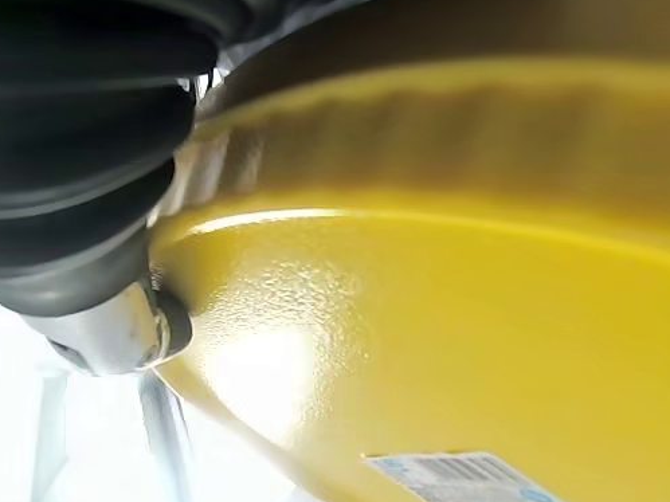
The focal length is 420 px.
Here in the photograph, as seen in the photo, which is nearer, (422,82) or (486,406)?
(422,82)

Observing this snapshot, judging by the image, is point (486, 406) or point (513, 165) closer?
point (513, 165)

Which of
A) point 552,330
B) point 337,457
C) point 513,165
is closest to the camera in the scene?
point 513,165

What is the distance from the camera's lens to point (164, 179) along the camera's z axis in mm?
67

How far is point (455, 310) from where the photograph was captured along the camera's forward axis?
0.083m

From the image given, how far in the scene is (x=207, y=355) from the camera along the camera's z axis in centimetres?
13.3

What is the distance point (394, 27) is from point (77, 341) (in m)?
0.082

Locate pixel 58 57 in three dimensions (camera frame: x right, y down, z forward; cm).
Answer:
(-3.1, -2.2, 4.4)

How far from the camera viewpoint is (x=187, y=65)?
0.193ft

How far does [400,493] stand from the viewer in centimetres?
16.3

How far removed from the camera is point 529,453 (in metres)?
0.112

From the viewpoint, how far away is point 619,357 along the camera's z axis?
79 millimetres

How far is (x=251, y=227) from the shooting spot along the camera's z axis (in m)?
0.083

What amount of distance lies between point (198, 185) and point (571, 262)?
0.207ft

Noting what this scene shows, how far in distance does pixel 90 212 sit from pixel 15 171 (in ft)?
0.039

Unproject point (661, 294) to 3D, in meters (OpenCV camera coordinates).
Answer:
(0.047, 0.006, 0.067)

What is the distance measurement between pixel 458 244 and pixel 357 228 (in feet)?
0.055

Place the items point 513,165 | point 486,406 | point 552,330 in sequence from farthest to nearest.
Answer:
point 486,406
point 552,330
point 513,165

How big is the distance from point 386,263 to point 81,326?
0.060 m

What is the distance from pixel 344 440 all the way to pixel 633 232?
0.406ft

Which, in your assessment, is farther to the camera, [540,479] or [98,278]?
[540,479]

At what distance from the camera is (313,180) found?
64 millimetres

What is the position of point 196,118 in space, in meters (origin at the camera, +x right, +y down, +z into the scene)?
(-0.026, -0.025, 0.078)
